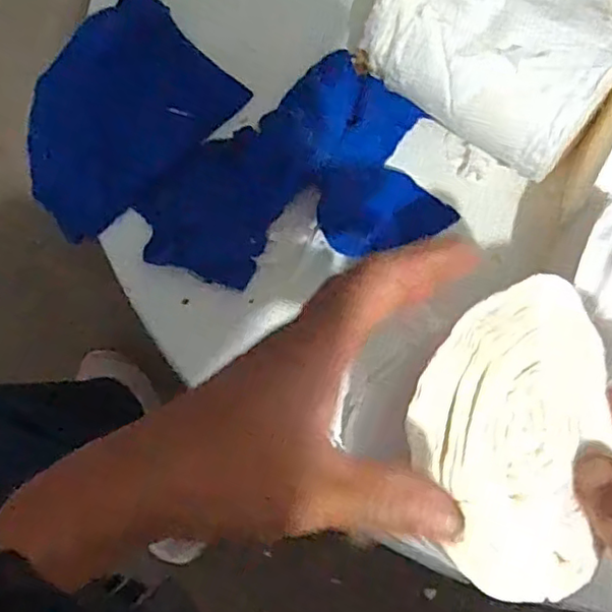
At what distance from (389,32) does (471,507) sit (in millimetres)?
323

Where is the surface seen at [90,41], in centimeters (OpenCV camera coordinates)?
(-16.1, -19.9, 47.9)

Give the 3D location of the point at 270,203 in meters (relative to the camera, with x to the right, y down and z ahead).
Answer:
(-0.025, -0.073, 0.456)

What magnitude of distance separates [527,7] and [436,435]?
1.001 ft

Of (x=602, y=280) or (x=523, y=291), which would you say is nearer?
(x=523, y=291)

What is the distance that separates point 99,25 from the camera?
0.480 metres

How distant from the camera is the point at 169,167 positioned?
0.469m

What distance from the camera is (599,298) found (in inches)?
13.99

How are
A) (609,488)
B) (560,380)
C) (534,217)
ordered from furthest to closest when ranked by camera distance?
(534,217) → (560,380) → (609,488)

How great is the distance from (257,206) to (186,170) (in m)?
0.061

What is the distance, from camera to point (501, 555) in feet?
0.810

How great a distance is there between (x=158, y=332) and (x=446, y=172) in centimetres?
23.8

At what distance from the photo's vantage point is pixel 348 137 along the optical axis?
46.8 centimetres

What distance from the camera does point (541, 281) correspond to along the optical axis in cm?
27.9

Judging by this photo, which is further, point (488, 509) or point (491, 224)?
point (491, 224)

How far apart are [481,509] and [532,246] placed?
0.254 metres

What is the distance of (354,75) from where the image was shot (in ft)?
1.555

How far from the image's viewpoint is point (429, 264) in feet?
0.801

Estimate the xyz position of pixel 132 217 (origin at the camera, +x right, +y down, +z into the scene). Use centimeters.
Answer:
(-12.2, -6.3, 45.2)

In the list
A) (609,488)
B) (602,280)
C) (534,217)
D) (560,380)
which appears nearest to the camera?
(609,488)

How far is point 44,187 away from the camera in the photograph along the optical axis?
474 mm

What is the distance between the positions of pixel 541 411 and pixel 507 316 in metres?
0.041
